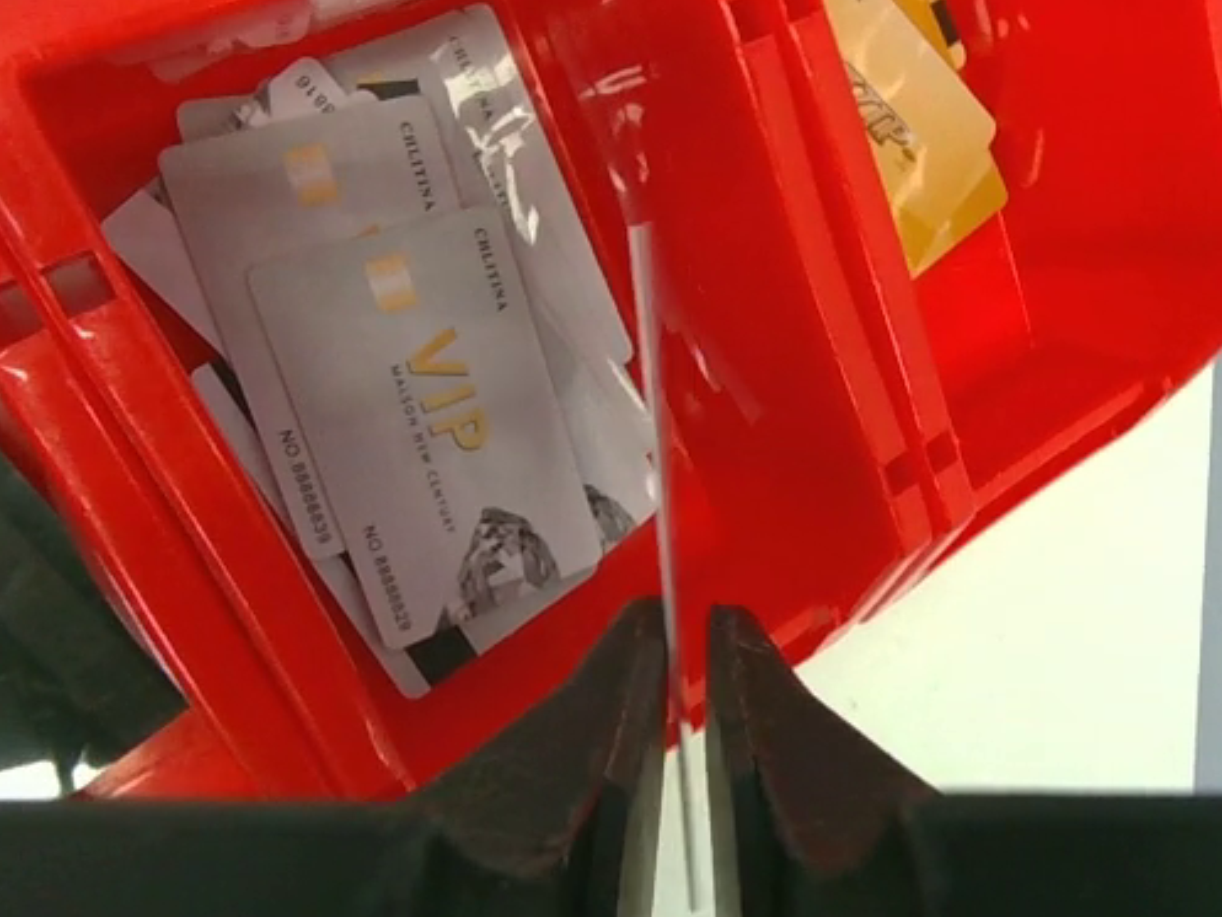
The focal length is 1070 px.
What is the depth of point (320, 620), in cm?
15.8
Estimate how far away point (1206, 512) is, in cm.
39.7
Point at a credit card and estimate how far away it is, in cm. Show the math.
Location: (394, 308)
Edges: (372, 238), (486, 611)
Size in the image = sqrt((486 - 372)**2 + (611 - 238)**2) = 390 px
Actual size ~ 8.5 cm
Depth = focal length * actual size / size in the image = 1070 * 8.5 / 390 = 23.3 cm
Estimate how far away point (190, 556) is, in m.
0.148
